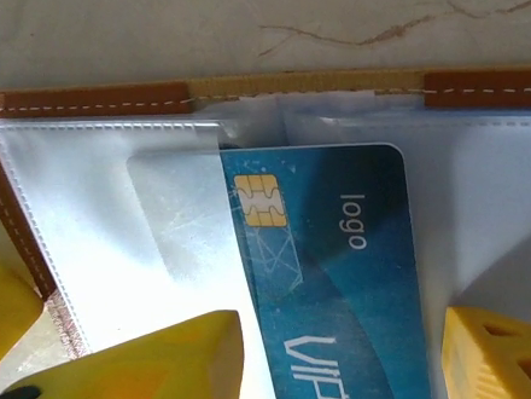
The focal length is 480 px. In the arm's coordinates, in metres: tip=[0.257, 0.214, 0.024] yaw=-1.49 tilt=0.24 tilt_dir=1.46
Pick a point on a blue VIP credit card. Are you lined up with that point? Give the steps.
Blue VIP credit card: pixel (321, 212)
Going straight down, the gripper lands at: (345, 321)
Offset right in the image ≈ -0.004 m
Offset up in the image ≈ 0.025 m
Image right, in the arm's axes = (cos(yaw), sin(yaw)) = (cos(-1.49), sin(-1.49)) = (0.081, -0.997)
Image up, in the arm's axes = (-sin(yaw), cos(yaw)) = (0.997, 0.081)
Move = offset right · image right + offset up · image up = -0.004 · (0.081, -0.997) + 0.025 · (0.997, 0.081) = (0.025, 0.006) m
Target = tip + move = (0.257, 0.214) + (0.025, 0.006) = (0.282, 0.220) m
Distance to move = √(0.025² + 0.006²) = 0.026 m
Lined up (within 0.02 m)? 0.026 ≥ 0.02, so no
